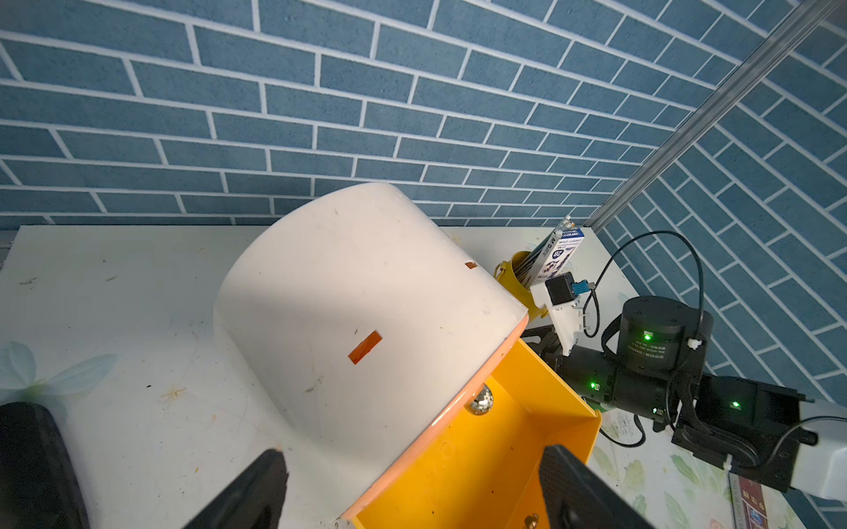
**Question:** What move do the gripper fingers need, in their own frame, to reach the yellow metal bucket at (469, 486), in cm?
**Answer:** right by 5.7, down by 22.4, forward by 12.2

